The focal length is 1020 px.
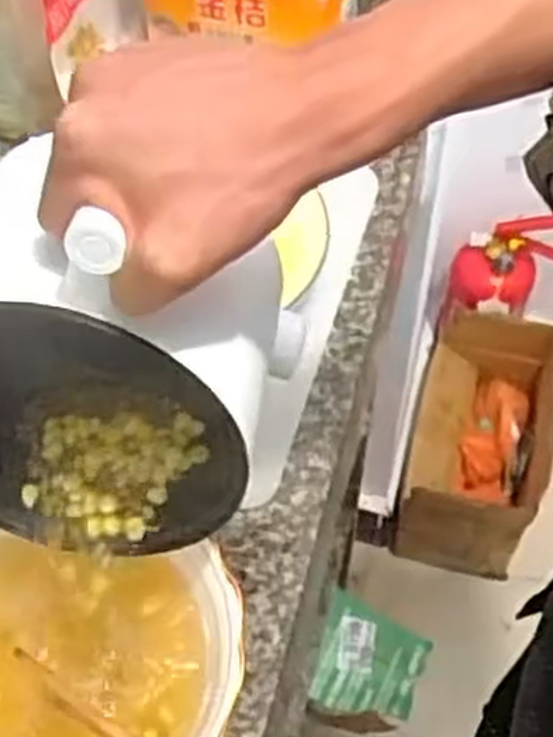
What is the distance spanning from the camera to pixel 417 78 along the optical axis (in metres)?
0.339

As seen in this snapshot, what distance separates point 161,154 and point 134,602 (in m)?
0.281

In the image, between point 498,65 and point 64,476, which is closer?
point 498,65

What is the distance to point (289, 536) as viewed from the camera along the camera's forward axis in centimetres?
60.9

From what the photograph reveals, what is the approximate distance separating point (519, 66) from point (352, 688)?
0.863 meters

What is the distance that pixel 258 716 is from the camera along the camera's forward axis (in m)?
0.547

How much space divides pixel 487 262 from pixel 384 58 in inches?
42.56

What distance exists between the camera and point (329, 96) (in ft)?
1.121

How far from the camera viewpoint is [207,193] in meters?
0.345

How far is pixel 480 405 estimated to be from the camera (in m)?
1.494

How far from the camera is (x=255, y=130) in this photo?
344mm

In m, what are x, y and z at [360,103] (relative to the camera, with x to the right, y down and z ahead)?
(0.027, -0.086, 0.341)

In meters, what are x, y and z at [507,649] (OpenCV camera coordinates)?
(0.315, 0.386, 1.398)

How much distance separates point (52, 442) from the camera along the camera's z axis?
1.712 feet

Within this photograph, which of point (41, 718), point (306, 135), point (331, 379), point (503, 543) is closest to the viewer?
point (306, 135)

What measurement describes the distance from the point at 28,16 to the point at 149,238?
0.421m

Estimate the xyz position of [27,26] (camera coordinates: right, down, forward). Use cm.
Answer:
(-17.2, -23.5, 70.3)

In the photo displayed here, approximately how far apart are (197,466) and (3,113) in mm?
400

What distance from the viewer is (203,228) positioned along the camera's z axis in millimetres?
346

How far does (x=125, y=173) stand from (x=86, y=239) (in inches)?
1.04

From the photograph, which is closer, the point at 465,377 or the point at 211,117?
the point at 211,117

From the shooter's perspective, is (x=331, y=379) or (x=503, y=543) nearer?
(x=331, y=379)

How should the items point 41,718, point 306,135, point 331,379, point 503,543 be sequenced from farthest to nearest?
1. point 503,543
2. point 331,379
3. point 41,718
4. point 306,135
